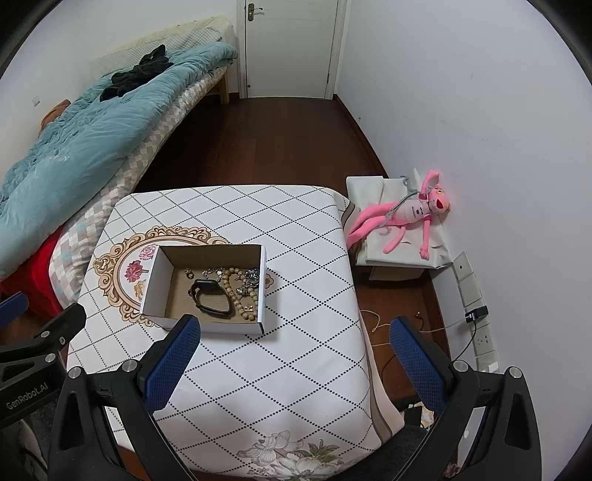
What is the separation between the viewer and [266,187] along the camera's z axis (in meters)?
0.503

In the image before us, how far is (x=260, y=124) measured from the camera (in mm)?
1530

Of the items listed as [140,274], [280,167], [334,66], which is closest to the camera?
[140,274]

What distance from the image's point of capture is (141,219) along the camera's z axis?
0.436 metres

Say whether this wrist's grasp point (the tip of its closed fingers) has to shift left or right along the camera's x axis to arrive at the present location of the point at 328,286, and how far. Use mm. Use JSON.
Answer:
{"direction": "right", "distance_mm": 56}

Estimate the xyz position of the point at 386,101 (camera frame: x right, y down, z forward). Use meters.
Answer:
(0.512, -0.835, 0.991)

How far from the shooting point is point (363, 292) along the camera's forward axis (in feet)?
2.761

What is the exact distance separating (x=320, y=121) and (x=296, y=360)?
5.876 ft

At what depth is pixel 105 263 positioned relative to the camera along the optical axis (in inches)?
14.46

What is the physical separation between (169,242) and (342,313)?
1.161 feet

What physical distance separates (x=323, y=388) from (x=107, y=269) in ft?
1.556

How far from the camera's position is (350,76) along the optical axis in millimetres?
1416

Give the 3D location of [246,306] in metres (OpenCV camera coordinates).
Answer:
(-0.076, 0.088, 0.350)

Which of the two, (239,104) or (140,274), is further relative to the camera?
(239,104)

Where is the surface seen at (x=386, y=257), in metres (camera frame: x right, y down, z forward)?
(0.302, 0.020, 0.707)

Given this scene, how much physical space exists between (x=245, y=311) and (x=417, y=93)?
3.462ft

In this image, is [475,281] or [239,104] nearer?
[475,281]

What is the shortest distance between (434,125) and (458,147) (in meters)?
0.166

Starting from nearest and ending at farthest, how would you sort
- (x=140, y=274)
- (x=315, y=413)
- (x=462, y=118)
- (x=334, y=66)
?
1. (x=315, y=413)
2. (x=140, y=274)
3. (x=462, y=118)
4. (x=334, y=66)

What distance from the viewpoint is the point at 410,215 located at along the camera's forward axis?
0.744m

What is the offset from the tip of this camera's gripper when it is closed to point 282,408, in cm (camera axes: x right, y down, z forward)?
(-1.8, 18.8, 14.1)

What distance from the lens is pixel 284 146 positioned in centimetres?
136.5

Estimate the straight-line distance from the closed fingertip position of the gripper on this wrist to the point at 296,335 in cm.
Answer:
22.3

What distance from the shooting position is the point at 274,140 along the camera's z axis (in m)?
1.401

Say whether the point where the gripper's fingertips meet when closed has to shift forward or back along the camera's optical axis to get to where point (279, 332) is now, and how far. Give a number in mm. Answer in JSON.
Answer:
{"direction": "forward", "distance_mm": 205}

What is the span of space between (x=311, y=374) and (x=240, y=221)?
311 mm

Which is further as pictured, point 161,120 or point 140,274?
point 161,120
